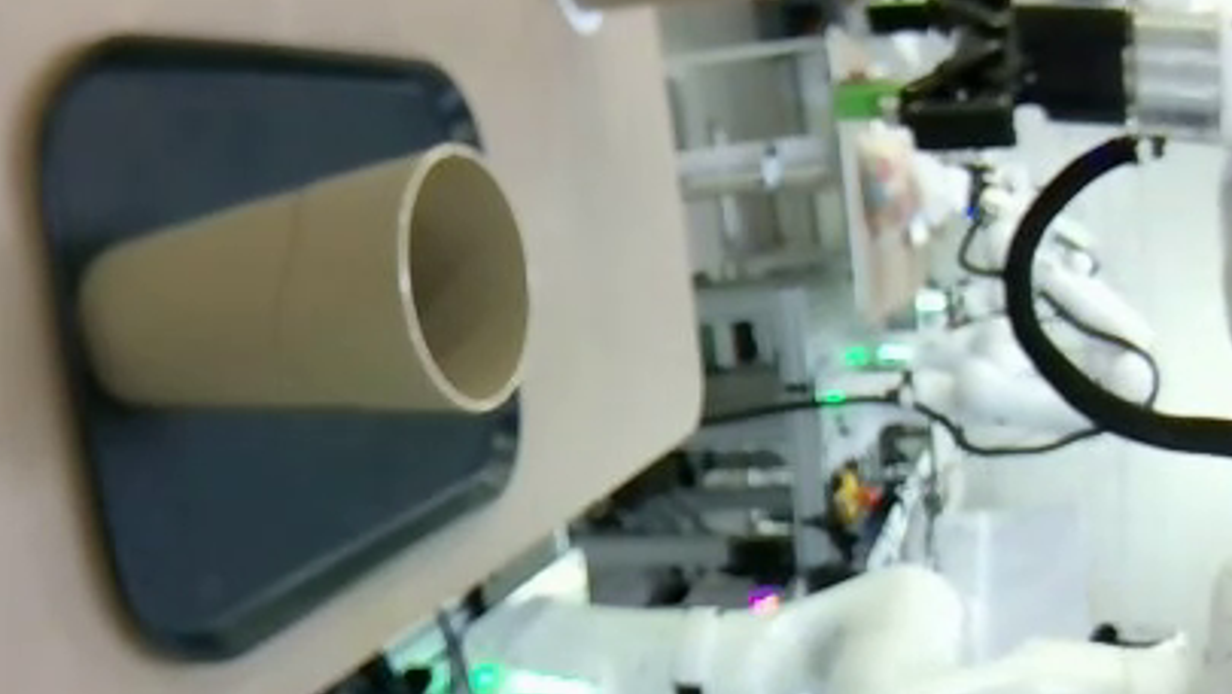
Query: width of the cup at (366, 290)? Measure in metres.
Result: 0.072 m.
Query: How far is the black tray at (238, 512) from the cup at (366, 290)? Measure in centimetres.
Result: 19.3 cm.
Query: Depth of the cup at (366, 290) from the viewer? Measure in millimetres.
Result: 323 mm.
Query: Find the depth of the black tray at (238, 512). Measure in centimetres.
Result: 48.4 cm.
